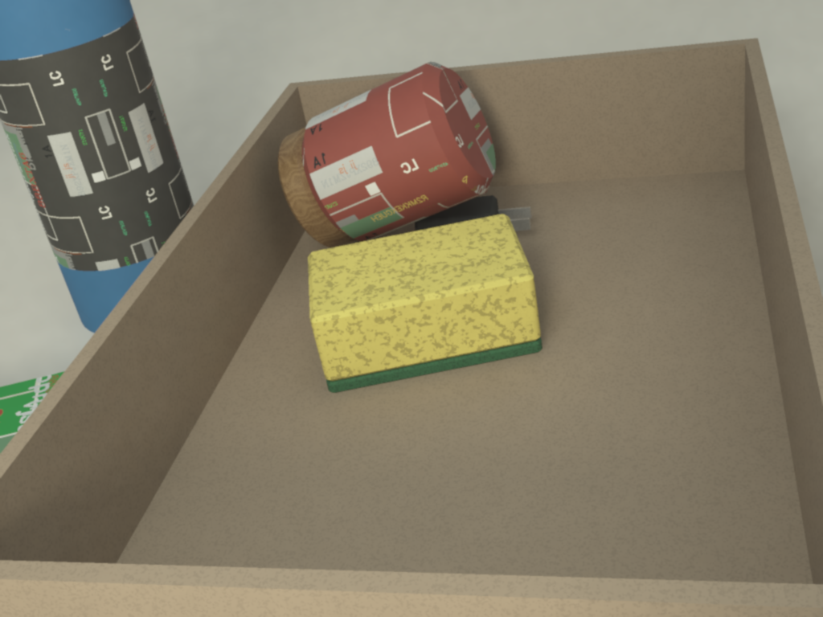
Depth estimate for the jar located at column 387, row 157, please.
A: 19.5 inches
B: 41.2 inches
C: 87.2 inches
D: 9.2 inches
A: 19.5 inches
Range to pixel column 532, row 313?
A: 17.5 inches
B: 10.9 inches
A: 17.5 inches
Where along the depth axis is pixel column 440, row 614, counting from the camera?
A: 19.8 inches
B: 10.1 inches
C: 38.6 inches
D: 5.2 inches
B: 10.1 inches
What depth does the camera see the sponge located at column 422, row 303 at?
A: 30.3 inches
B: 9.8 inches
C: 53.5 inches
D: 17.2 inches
D: 17.2 inches
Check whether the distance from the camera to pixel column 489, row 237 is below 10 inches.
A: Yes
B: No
B: No
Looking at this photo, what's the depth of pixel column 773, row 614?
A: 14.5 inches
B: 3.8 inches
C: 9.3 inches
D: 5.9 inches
C: 9.3 inches
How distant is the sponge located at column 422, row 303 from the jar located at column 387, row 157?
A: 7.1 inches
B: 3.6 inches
B: 3.6 inches
